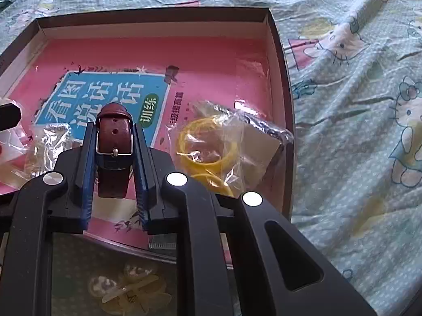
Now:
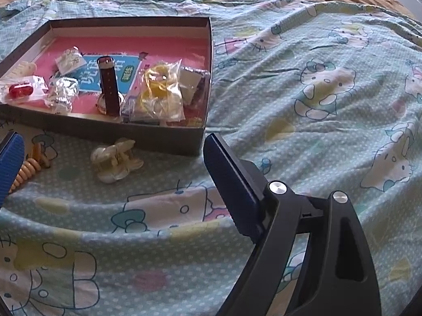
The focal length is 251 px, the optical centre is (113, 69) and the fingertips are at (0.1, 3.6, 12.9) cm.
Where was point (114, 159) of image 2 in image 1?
[122, 300]
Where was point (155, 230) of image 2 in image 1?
out of view
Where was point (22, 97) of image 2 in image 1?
out of view
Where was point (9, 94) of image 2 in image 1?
out of view
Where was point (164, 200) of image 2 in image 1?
out of view
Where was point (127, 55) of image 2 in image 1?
[147, 73]
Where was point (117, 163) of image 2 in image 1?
[128, 302]
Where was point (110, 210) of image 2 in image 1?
out of view
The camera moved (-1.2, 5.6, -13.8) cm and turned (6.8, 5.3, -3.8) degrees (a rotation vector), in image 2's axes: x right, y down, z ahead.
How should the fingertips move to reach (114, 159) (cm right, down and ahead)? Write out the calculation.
Match in image 1: (122, 300)
Lens distortion: too large to triangulate
Estimated depth ≈ 21.5 cm
Right of the camera ≈ 0.0 cm
Down from the camera ≈ 8.1 cm
Offset = (right, down, depth) − fingertips = (0.0, 8.1, 21.5) − (0.1, 3.6, 12.9) = (-0.1, 4.5, 8.6) cm
Between the fingers? no
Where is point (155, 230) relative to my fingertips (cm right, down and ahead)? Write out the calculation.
Match in image 1: out of view, so can't triangulate
Estimated depth ≈ 15.7 cm
Right of the camera ≈ 3.1 cm
Down from the camera ≈ 12.1 cm
Offset = (right, down, depth) − fingertips = (3.1, 12.1, 15.7) − (0.1, 3.6, 12.9) = (3.0, 8.5, 2.8) cm
Between the fingers? no
